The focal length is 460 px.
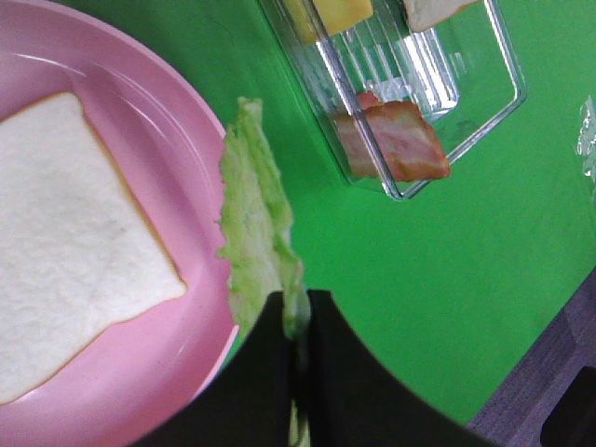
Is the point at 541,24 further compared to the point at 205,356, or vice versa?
the point at 541,24

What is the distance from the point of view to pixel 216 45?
0.256 meters

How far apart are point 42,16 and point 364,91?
190mm

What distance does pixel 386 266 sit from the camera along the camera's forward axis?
32.8 centimetres

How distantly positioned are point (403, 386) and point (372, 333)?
25.9cm

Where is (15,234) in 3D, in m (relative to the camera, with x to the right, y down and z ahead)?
(-0.114, 0.013, 0.189)

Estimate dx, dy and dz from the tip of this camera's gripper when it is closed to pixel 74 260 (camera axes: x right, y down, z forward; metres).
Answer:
(-0.096, -0.007, 0.080)

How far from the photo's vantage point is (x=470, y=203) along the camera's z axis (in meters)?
0.369

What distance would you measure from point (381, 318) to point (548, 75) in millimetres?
264

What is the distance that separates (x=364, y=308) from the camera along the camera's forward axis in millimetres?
320

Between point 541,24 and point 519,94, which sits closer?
point 519,94

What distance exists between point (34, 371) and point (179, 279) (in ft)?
0.230

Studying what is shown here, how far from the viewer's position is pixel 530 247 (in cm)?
41.1

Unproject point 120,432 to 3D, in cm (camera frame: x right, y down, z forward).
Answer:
(-8.3, 10.8, 21.9)

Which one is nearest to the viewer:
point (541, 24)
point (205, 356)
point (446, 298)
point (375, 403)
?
point (375, 403)

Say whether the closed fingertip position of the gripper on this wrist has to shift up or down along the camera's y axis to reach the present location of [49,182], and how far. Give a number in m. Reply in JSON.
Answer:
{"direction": "up", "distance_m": 0.041}

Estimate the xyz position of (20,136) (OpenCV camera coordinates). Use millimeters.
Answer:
(-113, -27, 190)

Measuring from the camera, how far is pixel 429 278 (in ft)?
1.149

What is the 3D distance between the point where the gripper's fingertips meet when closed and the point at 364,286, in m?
0.205

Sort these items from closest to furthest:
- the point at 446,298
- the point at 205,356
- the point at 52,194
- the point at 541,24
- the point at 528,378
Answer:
the point at 52,194
the point at 205,356
the point at 446,298
the point at 541,24
the point at 528,378

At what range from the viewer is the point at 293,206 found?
0.287 m

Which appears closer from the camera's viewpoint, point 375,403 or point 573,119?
point 375,403

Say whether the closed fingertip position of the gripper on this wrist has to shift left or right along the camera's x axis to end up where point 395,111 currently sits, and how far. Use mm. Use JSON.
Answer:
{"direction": "right", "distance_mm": 48}

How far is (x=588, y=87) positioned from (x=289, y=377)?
47.2 cm

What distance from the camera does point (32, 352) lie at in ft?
0.636

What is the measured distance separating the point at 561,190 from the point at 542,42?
0.134 metres

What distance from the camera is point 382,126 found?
239mm
